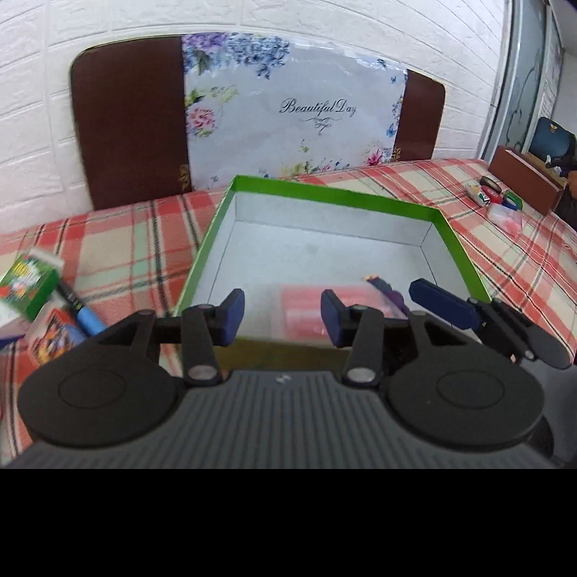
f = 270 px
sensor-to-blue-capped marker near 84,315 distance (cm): 19.1
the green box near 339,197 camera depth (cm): 31.7
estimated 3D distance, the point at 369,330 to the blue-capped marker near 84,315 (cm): 23.9
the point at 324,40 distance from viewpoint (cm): 37.8
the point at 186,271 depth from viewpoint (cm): 27.2
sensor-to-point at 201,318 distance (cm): 9.1
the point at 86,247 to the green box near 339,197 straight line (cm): 32.7
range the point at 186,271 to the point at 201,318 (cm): 19.6
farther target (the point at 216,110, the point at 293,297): point at 216,110
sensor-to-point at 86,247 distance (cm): 28.0
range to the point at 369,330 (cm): 8.3
